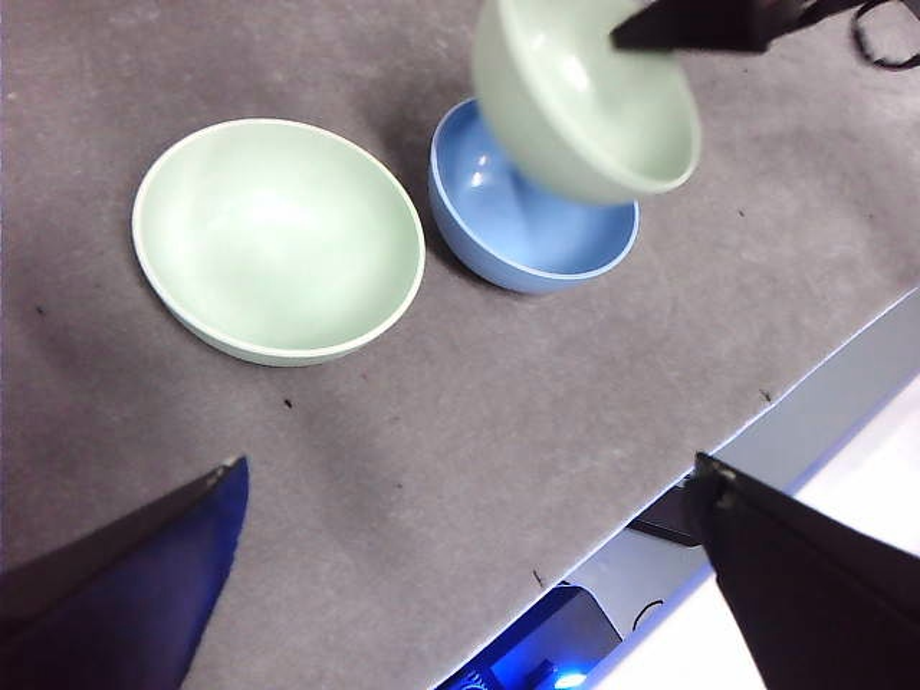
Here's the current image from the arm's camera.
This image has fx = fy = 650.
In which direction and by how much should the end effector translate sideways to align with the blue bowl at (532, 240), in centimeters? right 4.1cm
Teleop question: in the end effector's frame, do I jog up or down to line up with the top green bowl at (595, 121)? up
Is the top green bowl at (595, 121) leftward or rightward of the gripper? right
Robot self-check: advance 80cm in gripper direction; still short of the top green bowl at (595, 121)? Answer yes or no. no
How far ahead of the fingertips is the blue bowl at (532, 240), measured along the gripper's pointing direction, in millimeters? 318mm
